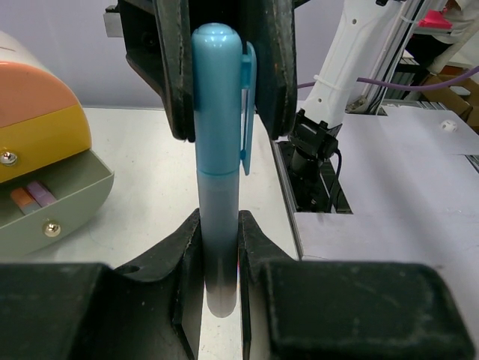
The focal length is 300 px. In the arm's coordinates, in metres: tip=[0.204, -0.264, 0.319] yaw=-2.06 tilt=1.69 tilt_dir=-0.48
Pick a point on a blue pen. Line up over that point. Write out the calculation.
Blue pen: at (223, 71)
Spot straight below the gripper: below the picture
Gap right in the picture ≈ -0.003 m
Gap up in the picture ≈ -0.023 m (measured in the arm's xy plane; from this camera angle, the point appears above the landing spot)
Picture right, in the arm's axes = (cos(yaw), sin(yaw)) = (cos(-2.06), sin(-2.06)) = (-0.470, -0.883)
Picture up, in the arm's axes = (-sin(yaw), cos(yaw)) = (0.883, -0.470)
Move = gap right · picture right + gap up · picture up = -0.003 · (-0.470, -0.883) + (-0.023) · (0.883, -0.470) = (-0.019, 0.013) m
New position = tip + move = (0.204, -0.264) + (-0.019, 0.013) = (0.185, -0.251) m
Length of the move = √((-0.019)² + 0.013²) = 0.023 m
Lined up already (within 0.02 m)? 0.023 ≥ 0.02, so no
